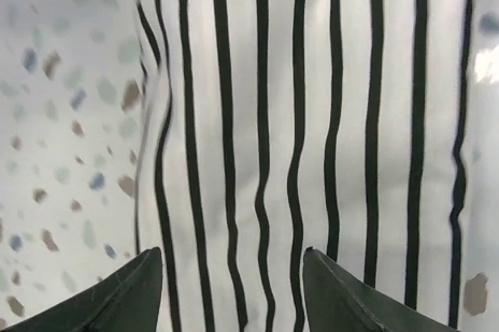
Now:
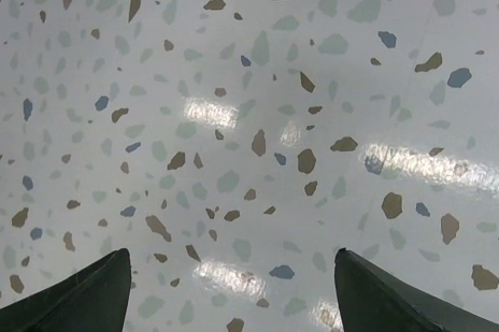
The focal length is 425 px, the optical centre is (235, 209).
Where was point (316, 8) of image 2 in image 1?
out of view
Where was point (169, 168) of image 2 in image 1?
[124, 108]
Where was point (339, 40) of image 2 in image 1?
out of view
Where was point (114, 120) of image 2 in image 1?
[49, 75]
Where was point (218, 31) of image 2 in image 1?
out of view
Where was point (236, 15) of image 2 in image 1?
out of view
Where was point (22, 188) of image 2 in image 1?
out of view
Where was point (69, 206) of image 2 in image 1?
[36, 199]
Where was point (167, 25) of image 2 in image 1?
out of view
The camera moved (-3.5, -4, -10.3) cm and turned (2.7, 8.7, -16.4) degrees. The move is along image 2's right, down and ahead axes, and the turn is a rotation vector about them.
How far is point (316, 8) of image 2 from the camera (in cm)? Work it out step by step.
Same point in image 1: out of view, so can't triangulate
Depth by eye ≈ 32.2 cm
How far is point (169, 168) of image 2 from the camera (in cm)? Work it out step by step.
Same point in image 1: (124, 108)
Lens distortion: small
Without the rotation = (124, 108) rotated by (-2.7, -8.7, 16.4) degrees = (87, 87)
Parallax in x = 87 - 169 = -82 px
Pixels from centre = 87 - 235 = -148 px
Depth = (focal length · move right - pixels from centre · move ahead) / parallax = (425 · (-3.5) - (-148) · (-10.3)) / (-82) = (-1487.5 - 1524.4) / (-82) = -3011.9 / (-82) = 36.7 cm
